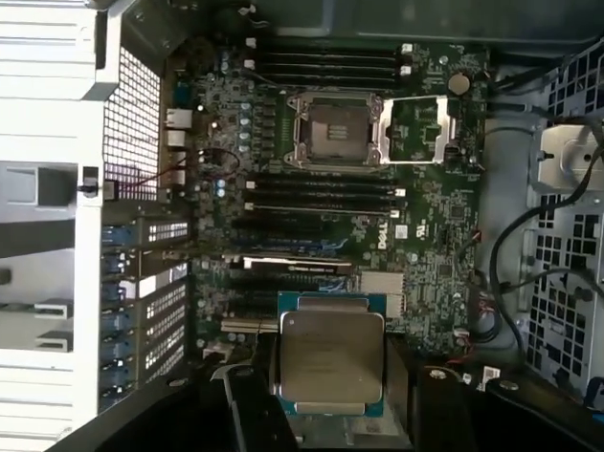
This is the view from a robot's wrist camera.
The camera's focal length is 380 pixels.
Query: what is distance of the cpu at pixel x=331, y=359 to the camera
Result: 6.1 inches
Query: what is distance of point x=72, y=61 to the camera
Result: 15.9 inches
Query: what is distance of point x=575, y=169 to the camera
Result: 11.3 inches
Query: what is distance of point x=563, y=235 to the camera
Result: 13.3 inches
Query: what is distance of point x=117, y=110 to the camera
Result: 10.0 inches
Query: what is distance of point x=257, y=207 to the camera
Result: 14.3 inches
